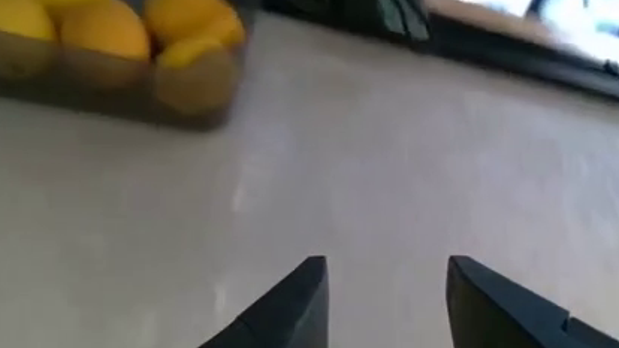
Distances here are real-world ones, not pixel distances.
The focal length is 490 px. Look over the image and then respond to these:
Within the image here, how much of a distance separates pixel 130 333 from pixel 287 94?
0.237 meters

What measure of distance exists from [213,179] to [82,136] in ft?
0.303

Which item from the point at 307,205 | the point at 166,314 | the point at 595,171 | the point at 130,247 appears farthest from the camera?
the point at 595,171

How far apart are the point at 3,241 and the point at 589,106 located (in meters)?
0.553

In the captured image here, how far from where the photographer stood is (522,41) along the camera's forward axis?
0.564 meters

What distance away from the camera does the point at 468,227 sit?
0.354 m

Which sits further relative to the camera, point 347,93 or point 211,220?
point 347,93

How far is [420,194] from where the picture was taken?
0.368 m

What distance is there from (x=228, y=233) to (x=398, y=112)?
8.08 inches

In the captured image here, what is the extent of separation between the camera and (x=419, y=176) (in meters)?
0.382

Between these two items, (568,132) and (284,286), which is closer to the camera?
(284,286)

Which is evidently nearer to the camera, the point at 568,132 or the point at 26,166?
the point at 26,166

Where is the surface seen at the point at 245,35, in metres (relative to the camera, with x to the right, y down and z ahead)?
(-0.046, -0.102, 0.368)

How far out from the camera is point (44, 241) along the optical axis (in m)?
0.281

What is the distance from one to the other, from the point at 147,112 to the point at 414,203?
204 mm

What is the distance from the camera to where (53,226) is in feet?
0.947

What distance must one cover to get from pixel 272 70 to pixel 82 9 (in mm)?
155

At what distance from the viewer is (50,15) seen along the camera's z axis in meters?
0.338

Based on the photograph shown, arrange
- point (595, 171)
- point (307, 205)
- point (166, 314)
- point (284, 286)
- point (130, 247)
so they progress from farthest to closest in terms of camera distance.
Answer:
point (595, 171), point (307, 205), point (130, 247), point (166, 314), point (284, 286)

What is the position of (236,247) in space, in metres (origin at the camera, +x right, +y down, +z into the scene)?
(-0.044, 0.045, 0.302)

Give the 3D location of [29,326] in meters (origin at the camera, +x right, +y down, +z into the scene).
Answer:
(-0.137, 0.075, 0.247)

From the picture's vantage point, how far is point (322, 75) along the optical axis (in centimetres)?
45.3

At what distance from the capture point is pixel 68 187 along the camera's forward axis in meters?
0.310
